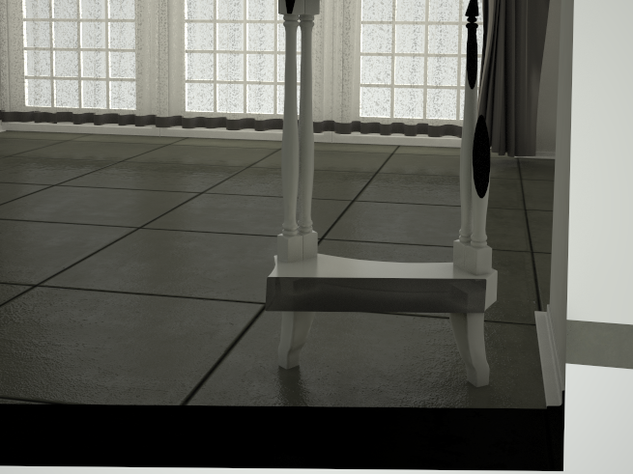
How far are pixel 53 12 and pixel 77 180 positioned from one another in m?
1.45

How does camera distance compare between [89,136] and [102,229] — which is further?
[89,136]

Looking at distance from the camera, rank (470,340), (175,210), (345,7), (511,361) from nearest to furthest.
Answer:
(470,340), (511,361), (175,210), (345,7)

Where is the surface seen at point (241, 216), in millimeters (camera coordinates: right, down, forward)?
(-252, -68, 2877)

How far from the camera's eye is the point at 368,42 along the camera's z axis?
4149mm

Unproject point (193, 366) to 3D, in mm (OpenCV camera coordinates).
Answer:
(-231, 240, 1655)

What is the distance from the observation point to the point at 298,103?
14.2ft

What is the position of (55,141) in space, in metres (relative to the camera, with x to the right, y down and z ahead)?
(-1.42, -0.52, 4.61)

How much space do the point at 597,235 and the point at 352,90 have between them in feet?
8.18

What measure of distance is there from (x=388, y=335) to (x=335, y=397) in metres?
0.32

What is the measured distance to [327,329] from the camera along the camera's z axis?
72.9 inches

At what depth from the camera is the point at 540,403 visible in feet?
4.97

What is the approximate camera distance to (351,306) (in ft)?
4.97

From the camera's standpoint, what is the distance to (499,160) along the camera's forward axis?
4.09 m

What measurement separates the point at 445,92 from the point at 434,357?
265 cm

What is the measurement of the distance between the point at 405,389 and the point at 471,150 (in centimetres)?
44

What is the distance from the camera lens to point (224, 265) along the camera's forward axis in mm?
2308

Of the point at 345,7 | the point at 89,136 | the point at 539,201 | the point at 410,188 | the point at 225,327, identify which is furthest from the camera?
the point at 89,136

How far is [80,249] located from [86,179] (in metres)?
1.14

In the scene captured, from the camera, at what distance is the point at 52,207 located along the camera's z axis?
2999 mm

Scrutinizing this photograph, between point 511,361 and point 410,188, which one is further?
point 410,188

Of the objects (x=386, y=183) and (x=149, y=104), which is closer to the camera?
(x=386, y=183)

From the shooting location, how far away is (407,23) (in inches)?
163
